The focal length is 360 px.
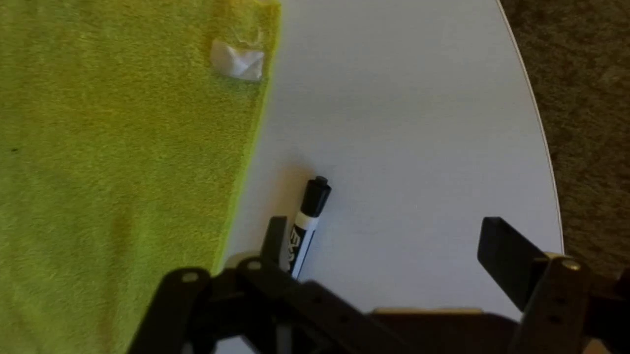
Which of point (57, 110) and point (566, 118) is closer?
point (57, 110)

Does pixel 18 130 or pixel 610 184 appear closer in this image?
pixel 18 130

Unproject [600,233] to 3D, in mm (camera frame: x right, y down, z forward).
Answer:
(866, 165, 1104)

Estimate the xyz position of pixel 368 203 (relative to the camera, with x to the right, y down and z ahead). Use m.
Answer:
(0.040, 0.019, 0.279)

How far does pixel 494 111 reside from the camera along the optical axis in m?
0.258

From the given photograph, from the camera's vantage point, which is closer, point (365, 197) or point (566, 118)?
point (365, 197)

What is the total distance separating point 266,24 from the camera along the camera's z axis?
238mm

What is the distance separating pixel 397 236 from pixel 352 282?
5.5cm

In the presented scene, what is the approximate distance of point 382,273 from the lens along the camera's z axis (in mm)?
299

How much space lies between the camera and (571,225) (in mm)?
1095

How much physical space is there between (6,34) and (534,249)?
32.4 cm

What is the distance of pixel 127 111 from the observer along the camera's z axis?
10.01 inches

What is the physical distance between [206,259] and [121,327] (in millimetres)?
100

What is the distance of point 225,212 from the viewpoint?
0.280 metres

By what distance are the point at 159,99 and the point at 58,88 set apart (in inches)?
2.69

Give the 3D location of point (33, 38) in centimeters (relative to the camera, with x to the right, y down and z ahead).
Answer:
(-18.7, -9.3, 23.9)

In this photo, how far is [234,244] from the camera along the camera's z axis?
28.8 centimetres

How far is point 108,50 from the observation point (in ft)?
0.793

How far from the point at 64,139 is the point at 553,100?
1110mm

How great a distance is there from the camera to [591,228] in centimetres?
109.8

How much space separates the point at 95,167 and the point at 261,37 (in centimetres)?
15.4
